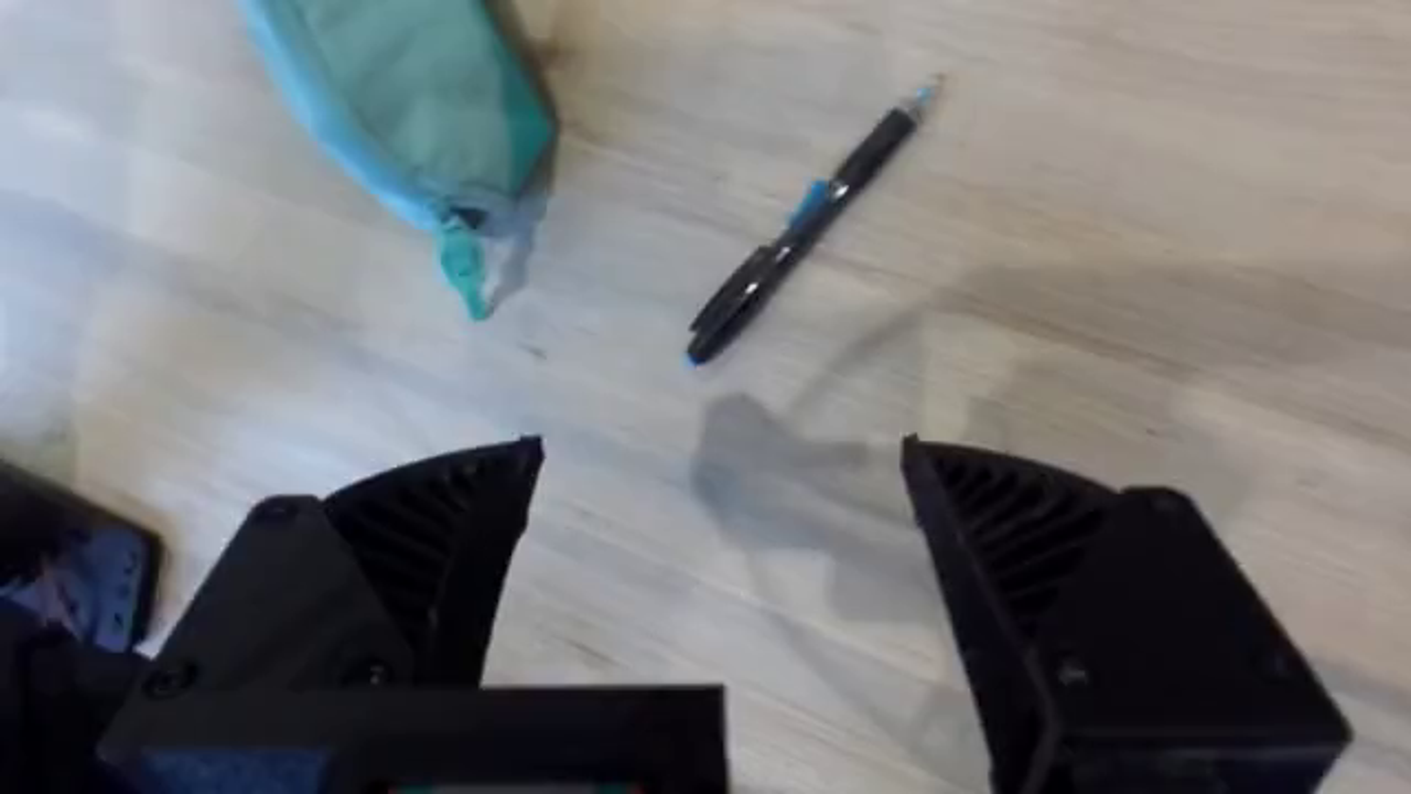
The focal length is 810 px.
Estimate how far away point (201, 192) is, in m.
0.40
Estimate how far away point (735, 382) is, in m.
0.34
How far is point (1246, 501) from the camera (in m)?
0.29
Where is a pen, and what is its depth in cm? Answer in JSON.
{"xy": [799, 232], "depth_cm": 31.9}
